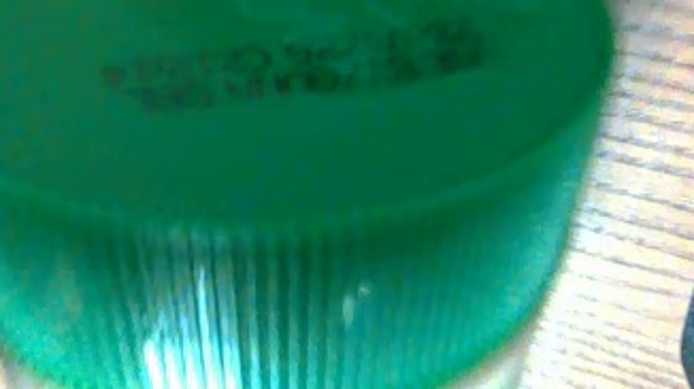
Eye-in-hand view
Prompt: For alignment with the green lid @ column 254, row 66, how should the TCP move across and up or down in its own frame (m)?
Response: left by 0.006 and up by 0.048

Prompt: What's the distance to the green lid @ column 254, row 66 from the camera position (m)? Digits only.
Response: 0.064

